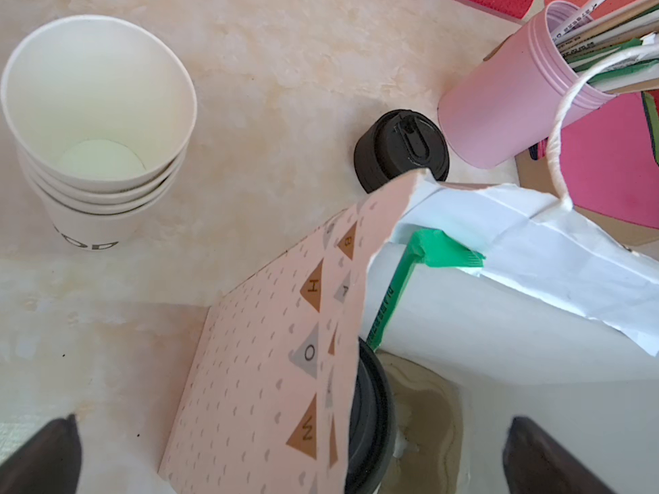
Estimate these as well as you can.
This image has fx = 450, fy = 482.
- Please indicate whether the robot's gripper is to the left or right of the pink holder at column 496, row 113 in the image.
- left
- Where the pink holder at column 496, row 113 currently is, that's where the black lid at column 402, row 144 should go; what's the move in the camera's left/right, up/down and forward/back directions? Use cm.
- right: 10.7 cm, up: 3.3 cm and forward: 3.5 cm
